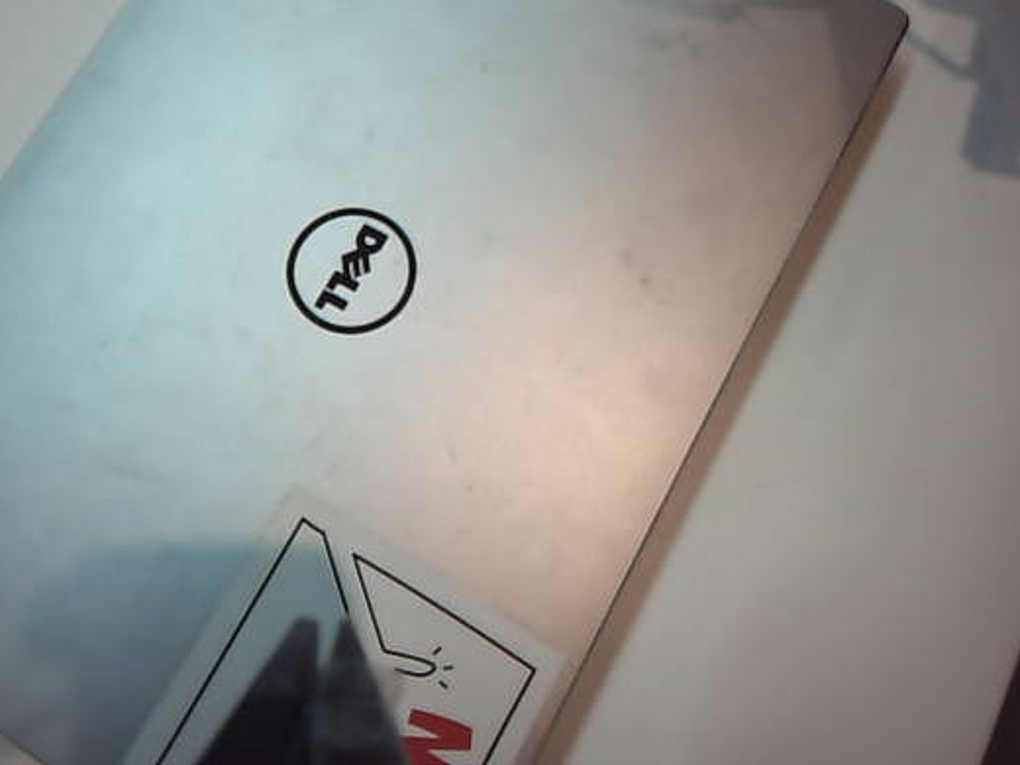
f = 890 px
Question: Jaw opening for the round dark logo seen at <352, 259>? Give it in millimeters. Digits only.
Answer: 39

